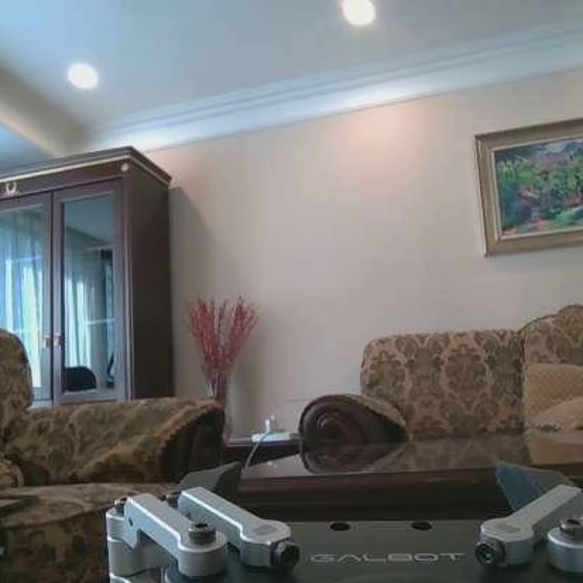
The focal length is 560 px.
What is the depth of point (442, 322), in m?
2.85
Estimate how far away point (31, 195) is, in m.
3.04
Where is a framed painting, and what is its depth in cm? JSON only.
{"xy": [561, 182], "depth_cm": 277.8}
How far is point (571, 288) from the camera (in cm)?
272.6
